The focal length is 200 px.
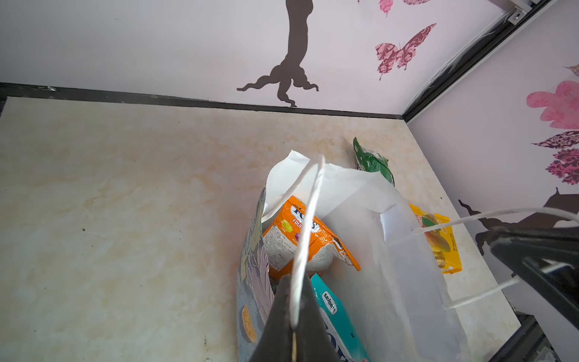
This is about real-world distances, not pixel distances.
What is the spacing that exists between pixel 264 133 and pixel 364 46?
358mm

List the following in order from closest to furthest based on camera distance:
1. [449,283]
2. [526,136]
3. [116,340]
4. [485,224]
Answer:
[116,340], [449,283], [526,136], [485,224]

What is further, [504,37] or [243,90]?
[504,37]

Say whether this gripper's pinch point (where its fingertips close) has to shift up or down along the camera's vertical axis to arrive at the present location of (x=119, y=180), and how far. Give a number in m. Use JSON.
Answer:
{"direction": "up", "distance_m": 0.037}

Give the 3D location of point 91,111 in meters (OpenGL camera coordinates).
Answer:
(-0.402, 0.113, -0.402)

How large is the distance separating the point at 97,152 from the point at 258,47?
0.383 m

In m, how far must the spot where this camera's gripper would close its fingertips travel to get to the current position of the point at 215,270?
0.323

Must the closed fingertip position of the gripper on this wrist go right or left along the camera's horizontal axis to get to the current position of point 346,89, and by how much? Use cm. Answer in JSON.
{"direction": "right", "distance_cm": 18.1}

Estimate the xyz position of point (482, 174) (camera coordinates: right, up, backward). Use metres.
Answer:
(0.644, -0.008, -0.685)

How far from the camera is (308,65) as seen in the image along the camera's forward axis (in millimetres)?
562

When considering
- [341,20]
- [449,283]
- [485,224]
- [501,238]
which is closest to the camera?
[501,238]

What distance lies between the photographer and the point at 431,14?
21.11 inches

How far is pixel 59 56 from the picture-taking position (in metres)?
0.372

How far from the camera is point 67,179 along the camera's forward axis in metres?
0.341

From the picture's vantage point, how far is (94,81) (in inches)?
16.64

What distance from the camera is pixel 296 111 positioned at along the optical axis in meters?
0.655

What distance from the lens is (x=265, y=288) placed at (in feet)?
0.497

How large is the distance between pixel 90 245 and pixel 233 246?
0.709 ft

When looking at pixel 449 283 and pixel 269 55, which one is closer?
pixel 269 55

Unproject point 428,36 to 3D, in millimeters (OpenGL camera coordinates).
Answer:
(399, 376, -596)

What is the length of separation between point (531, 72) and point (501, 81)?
62 millimetres

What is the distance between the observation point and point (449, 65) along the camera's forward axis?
730mm

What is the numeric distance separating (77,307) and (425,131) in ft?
3.463

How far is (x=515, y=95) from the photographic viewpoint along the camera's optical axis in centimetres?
60.4

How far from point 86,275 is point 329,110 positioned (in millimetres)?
711

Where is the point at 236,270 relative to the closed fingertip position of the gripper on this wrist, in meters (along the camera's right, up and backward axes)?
(-0.104, -0.118, -0.280)
